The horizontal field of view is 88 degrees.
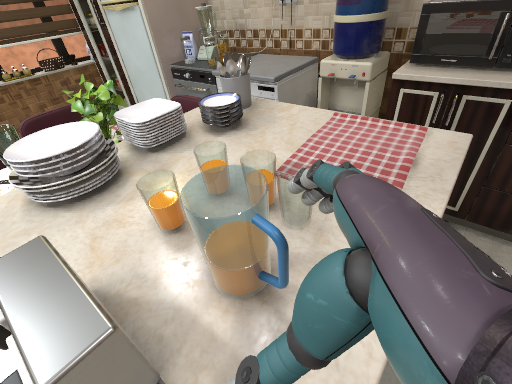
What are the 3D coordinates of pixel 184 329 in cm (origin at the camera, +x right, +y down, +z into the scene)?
(-10.4, 20.1, 38.6)

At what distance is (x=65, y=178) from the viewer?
67.3cm

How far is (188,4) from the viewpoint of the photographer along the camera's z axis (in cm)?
249.3

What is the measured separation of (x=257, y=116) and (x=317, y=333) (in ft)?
3.143

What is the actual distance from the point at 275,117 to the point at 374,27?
118.5 centimetres

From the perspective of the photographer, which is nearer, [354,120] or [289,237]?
[289,237]

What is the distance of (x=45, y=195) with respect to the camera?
63.1 cm

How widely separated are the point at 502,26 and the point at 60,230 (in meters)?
1.811

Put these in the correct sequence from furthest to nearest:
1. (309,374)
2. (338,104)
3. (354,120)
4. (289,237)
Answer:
1. (338,104)
2. (354,120)
3. (289,237)
4. (309,374)

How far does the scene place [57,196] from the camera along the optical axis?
2.093ft

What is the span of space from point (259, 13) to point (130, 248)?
8.273ft

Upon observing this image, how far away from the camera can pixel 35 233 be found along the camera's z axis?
589 mm

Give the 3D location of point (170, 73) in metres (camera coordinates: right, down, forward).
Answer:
(-0.833, -1.155, 2.578)

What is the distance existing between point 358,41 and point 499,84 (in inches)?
31.95

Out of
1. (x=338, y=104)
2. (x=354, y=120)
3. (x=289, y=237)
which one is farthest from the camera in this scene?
(x=338, y=104)

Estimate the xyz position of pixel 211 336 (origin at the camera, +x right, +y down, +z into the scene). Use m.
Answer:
(-0.063, 0.205, 0.375)

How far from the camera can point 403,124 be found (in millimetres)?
803

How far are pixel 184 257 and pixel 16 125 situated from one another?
142.05 inches

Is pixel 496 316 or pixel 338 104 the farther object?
pixel 338 104

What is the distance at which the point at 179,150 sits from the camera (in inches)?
33.02

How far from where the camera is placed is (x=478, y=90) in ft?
4.114

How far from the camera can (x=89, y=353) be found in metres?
0.240

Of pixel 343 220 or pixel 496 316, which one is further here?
pixel 343 220
